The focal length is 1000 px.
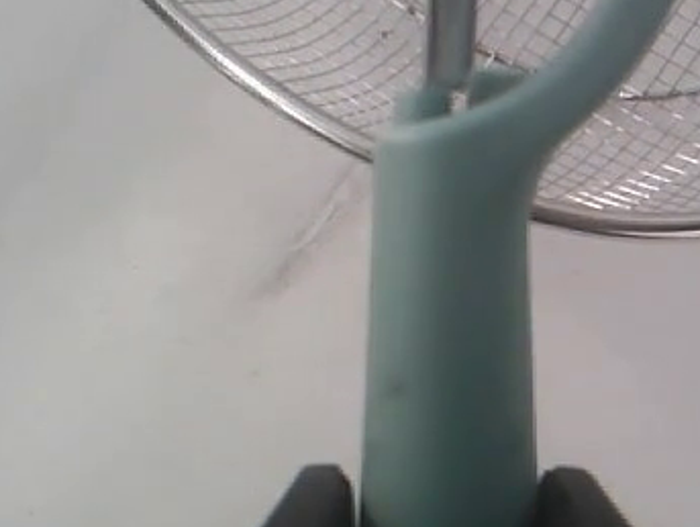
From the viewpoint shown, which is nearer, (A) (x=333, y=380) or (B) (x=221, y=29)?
(B) (x=221, y=29)

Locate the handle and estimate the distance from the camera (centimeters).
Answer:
[450,446], 10.2 centimeters

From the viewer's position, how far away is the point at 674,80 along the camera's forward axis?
28.8 centimetres

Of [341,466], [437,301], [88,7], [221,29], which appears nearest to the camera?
[437,301]

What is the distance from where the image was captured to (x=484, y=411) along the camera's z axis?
0.103m

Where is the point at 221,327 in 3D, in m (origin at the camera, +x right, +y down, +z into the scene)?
(-0.042, 0.021, 0.338)

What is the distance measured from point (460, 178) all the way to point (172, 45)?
26.0 centimetres

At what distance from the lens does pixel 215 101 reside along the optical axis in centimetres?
34.3

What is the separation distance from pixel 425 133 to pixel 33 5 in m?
0.295

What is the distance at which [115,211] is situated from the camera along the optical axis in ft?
1.162

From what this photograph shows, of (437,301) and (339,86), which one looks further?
(339,86)

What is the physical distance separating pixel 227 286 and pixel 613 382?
130mm

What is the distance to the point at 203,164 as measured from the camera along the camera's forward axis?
34.3 centimetres

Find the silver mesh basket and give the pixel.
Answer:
(162, 3)

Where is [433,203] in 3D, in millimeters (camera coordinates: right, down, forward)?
(9, -6, 108)

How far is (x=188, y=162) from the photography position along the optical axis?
13.58 inches

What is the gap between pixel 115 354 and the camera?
0.352 m

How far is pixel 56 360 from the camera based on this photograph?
36.0 cm
